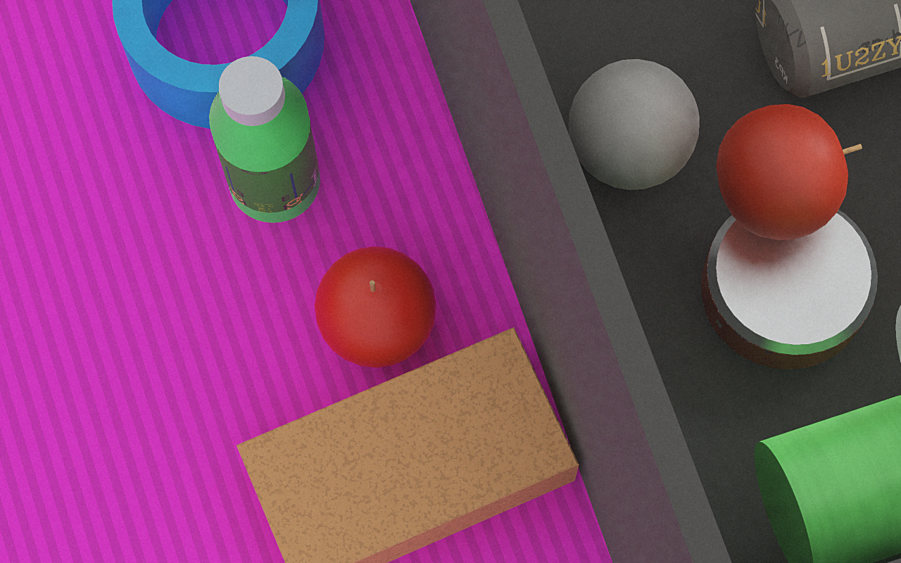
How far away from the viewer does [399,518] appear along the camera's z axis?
916 mm

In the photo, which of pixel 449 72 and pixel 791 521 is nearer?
pixel 791 521

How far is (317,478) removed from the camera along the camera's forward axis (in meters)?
0.922

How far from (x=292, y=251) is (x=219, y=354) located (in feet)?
0.217

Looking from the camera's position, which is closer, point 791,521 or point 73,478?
point 791,521

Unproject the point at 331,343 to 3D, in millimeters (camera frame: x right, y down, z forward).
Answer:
(-59, 30, 947)

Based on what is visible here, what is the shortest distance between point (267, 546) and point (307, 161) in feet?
0.632

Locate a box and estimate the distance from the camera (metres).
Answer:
(411, 458), 0.925 metres

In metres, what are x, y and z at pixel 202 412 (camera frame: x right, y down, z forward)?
(-0.126, 0.067, 0.971)

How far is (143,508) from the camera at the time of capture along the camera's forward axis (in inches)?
37.61

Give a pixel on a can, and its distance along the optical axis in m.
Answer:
[789,292], 0.949 m

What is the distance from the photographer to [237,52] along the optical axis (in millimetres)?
1035

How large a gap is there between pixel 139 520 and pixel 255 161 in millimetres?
189

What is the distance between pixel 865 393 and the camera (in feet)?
3.179

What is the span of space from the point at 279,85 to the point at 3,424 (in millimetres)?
231

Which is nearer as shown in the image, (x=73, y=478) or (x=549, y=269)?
(x=549, y=269)

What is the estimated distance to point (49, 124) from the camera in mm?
1022

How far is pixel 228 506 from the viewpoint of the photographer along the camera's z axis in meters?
0.955

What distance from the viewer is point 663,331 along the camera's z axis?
3.215 ft
